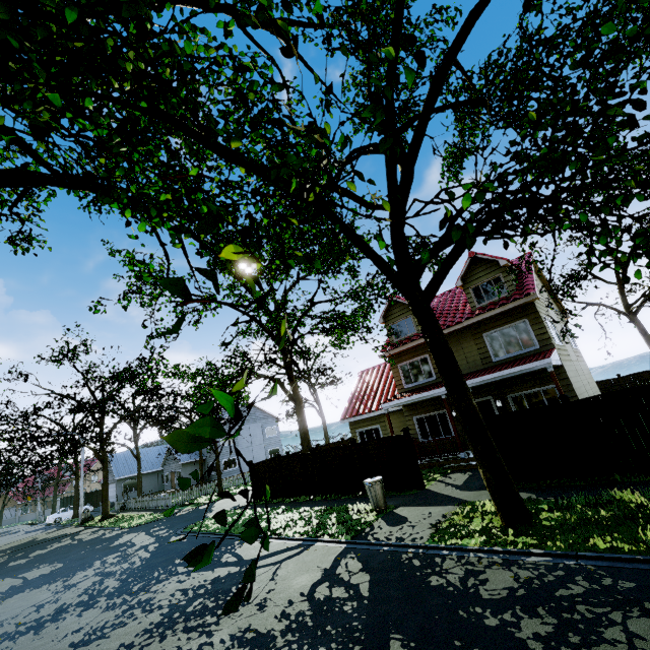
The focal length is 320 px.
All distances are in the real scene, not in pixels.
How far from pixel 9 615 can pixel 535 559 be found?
13.6 meters

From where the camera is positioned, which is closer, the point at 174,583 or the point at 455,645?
the point at 455,645

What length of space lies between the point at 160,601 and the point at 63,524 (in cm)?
4050

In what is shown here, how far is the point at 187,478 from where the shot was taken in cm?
227

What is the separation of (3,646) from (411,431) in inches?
634

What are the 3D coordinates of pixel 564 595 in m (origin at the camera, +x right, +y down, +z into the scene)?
(3.32, 3.76, 4.52)

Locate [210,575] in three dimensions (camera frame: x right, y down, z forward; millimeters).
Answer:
(-3027, 6632, 8609)

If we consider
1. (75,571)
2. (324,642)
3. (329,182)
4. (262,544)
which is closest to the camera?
(262,544)

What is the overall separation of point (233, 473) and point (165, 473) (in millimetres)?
10651

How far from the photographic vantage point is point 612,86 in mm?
3691

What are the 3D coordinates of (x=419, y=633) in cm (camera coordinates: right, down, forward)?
(129, 419, 442)

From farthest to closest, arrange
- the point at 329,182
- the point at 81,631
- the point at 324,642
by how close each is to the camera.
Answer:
the point at 329,182 > the point at 81,631 > the point at 324,642

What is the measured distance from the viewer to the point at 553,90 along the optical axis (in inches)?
318

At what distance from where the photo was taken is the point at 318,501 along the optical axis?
48.5 feet

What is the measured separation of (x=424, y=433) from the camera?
1750 cm

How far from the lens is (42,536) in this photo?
28.0 metres

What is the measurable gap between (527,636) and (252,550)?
8240 mm

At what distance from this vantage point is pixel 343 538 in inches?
352

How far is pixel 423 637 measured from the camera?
4324 mm

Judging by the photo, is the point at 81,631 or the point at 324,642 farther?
the point at 81,631

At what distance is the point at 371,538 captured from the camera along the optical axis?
857cm

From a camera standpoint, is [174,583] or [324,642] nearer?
[324,642]

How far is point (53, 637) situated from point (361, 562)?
684 cm
